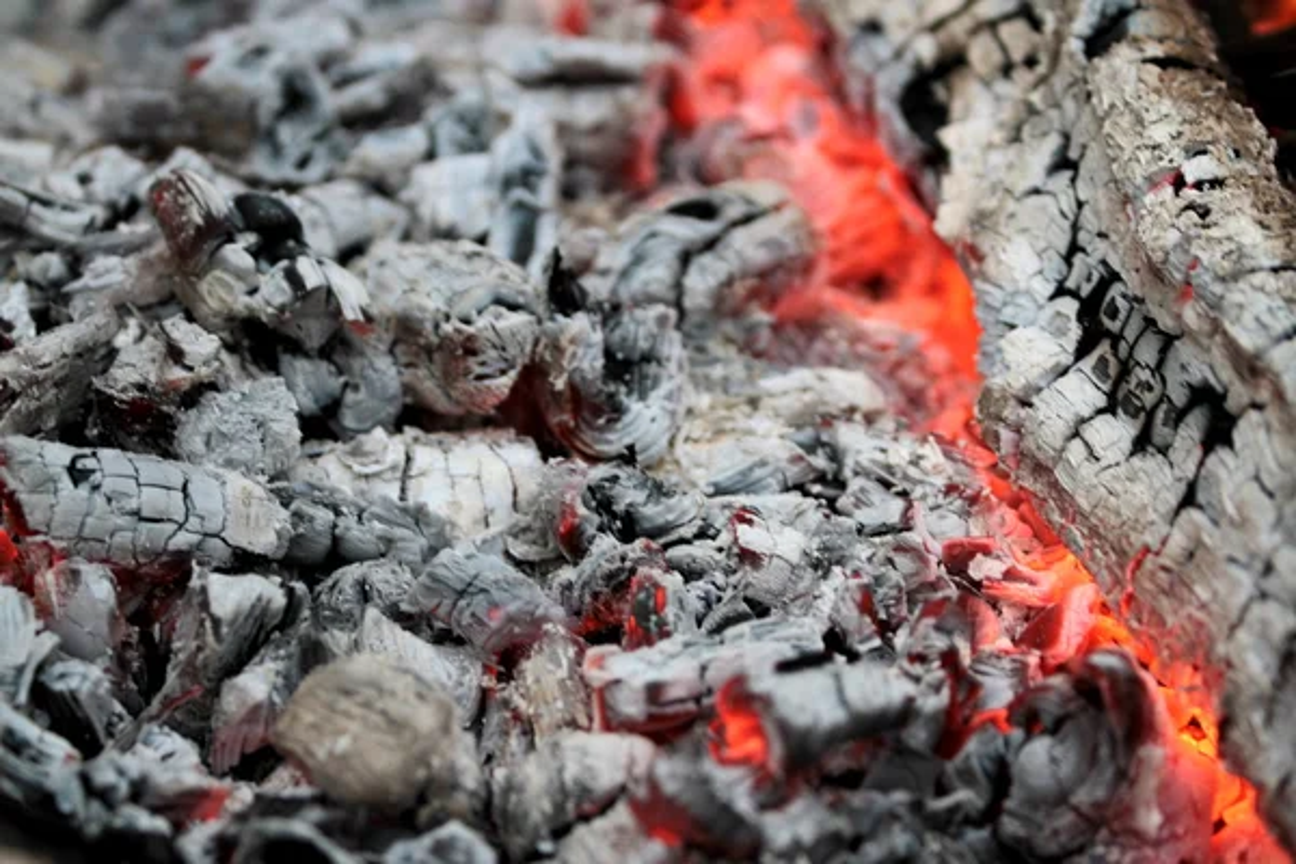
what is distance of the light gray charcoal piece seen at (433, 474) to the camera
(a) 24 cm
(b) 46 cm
b
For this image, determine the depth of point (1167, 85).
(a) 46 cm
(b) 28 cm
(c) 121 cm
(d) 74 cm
a
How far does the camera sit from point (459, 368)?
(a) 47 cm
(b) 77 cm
a
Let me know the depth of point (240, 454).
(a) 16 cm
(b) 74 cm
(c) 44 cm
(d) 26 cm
c
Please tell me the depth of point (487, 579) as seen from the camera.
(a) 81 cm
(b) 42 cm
b
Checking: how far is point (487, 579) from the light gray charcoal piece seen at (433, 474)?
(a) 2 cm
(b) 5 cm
b
